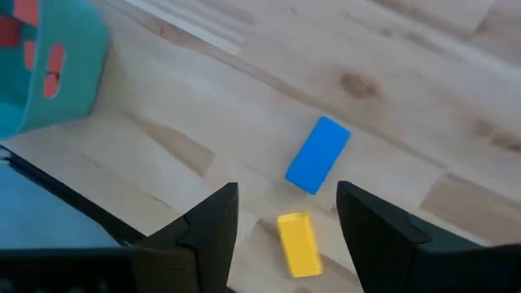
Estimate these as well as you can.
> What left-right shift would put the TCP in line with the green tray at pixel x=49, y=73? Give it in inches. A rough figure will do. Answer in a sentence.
The left/right gap between the gripper fingers and the green tray measures 8 inches to the left.
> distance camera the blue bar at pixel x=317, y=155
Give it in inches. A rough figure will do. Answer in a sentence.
From where the picture was taken, the blue bar at pixel x=317, y=155 is about 9 inches away.
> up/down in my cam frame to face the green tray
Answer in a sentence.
In this camera frame, the fingers aim at the green tray once they move up.
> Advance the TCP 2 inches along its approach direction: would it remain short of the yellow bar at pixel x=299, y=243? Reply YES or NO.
YES
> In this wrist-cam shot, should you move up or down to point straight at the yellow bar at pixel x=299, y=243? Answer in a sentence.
From the wrist cam's viewpoint, getting the tool on the yellow bar at pixel x=299, y=243 means going down.
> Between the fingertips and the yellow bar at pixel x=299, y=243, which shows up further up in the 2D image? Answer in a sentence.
The fingertips are further up in the 2D image.
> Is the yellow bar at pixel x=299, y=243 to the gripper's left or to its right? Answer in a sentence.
The side of the gripper that the yellow bar at pixel x=299, y=243 is on is the right.
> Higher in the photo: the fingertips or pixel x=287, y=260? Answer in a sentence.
In the photo, the fingertips appear higher than pixel x=287, y=260.
